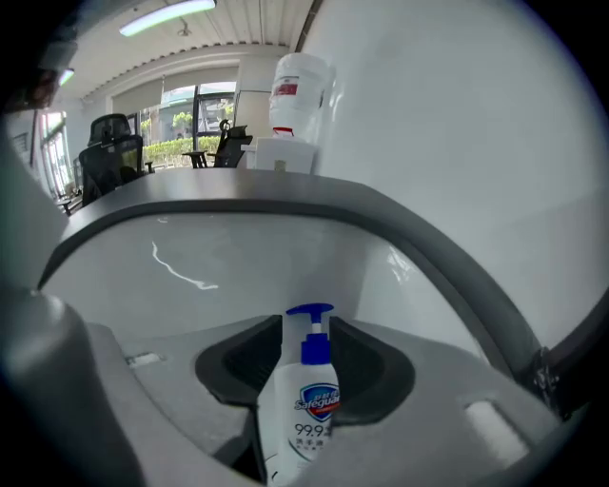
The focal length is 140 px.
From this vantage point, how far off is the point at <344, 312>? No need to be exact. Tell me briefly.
Approximately 133 millimeters.
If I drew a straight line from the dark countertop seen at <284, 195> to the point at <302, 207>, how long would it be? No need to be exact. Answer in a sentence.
The distance is about 25 millimeters.
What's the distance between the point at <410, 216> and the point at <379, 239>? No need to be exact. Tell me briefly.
Straight line: 95 millimeters.
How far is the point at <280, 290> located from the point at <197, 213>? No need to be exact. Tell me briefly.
~107 millimeters
